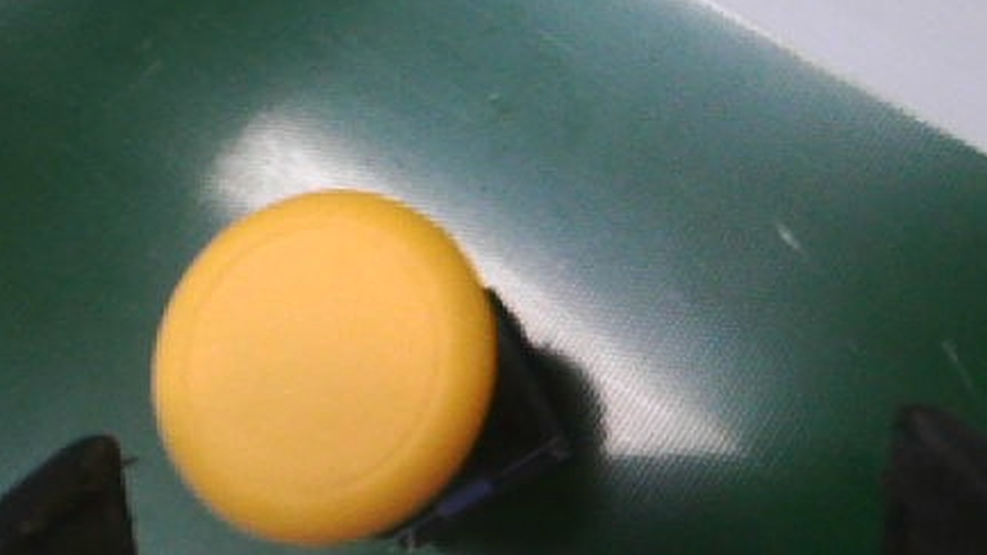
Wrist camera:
How far forward is the belt seen at (731, 346), measured from the fingertips along where the gripper points? Use centimeters. -> 6.9
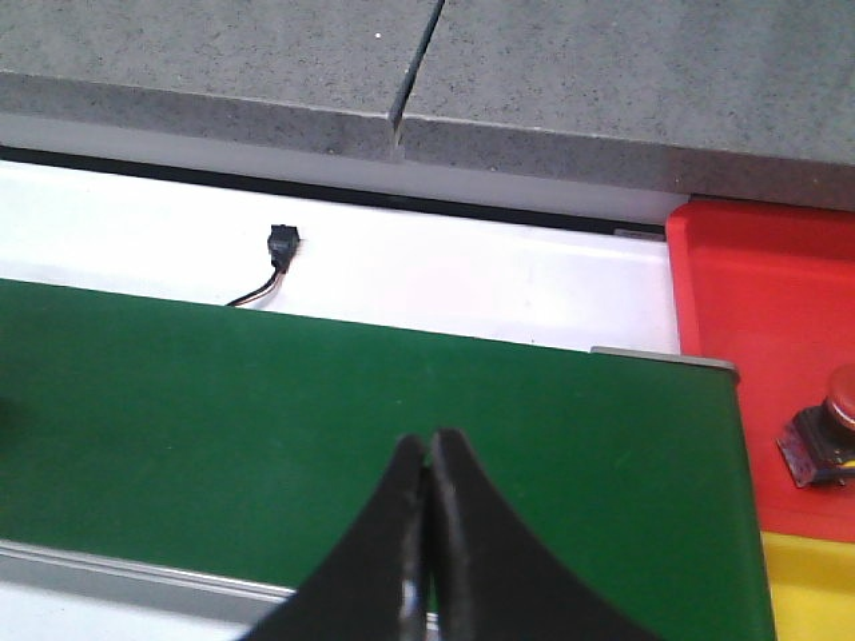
How far forward is the yellow tray seen at (810, 586), measured from the fingertips along where the gripper points? Use centimeters. -> 17.6
